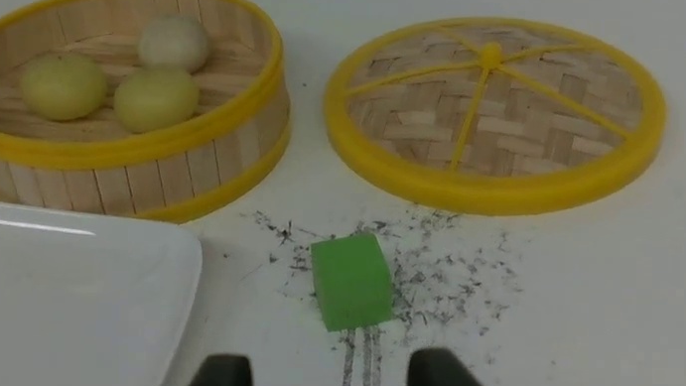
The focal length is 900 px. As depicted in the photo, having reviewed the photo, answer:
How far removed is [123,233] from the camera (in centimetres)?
50.6

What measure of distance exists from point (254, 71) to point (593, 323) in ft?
0.952

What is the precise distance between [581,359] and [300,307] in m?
0.143

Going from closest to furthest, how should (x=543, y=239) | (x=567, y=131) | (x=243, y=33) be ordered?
1. (x=543, y=239)
2. (x=567, y=131)
3. (x=243, y=33)

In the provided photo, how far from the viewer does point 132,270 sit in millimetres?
496

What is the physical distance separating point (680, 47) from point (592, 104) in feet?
0.495

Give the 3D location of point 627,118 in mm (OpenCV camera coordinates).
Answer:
(176, -46, 571)

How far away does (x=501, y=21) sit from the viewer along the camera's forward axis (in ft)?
2.207

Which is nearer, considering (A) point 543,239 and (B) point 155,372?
(B) point 155,372

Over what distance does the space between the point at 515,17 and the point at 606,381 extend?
1.242ft

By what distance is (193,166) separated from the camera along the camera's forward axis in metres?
0.523

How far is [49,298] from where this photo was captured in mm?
483

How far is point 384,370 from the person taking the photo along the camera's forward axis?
17.35 inches

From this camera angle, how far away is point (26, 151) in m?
0.501

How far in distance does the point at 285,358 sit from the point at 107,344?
92 mm

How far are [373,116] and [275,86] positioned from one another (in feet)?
0.224

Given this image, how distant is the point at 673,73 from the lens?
65.4 cm

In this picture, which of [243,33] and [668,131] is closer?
[668,131]

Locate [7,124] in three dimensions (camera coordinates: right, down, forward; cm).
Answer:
(-22.1, -4.5, 58.1)

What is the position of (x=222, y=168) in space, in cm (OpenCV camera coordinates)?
(-7.2, -1.5, 53.8)

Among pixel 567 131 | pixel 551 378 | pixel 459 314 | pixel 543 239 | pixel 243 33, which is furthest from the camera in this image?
pixel 243 33

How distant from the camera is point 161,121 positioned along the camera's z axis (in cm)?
55.0

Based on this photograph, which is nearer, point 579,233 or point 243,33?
point 579,233
